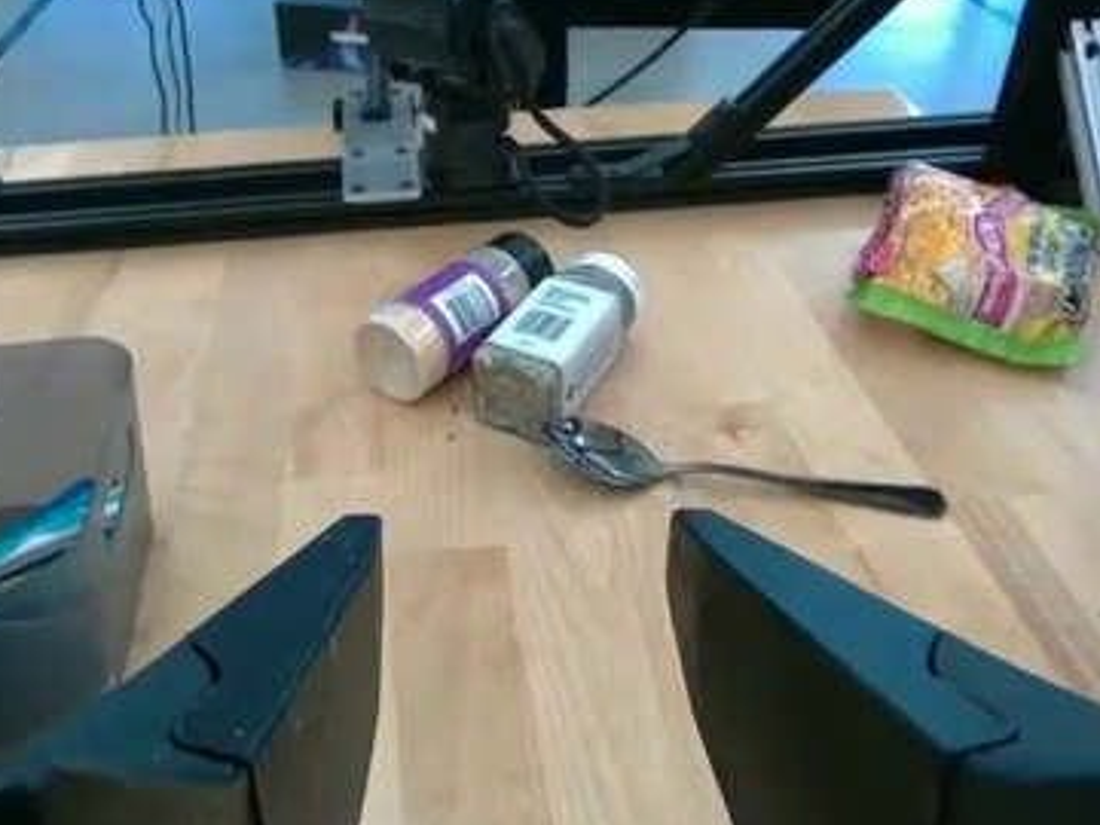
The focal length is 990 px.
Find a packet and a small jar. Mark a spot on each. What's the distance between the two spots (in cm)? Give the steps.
Packet: at (973, 267), depth ≈ 49.4 cm
Small jar: at (551, 349), depth ≈ 44.7 cm
Difference across the image ≈ 22.3 cm
Depth difference = 49.4 − 44.7 = 4.7 cm
Distance = √(difference across the image² + depth difference²) = √(22.3² + 4.7²) = 22.8 cm
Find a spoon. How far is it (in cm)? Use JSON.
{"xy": [597, 450], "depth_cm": 43.5}
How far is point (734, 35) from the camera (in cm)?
89.2
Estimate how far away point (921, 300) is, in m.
0.496
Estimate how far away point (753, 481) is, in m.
0.433
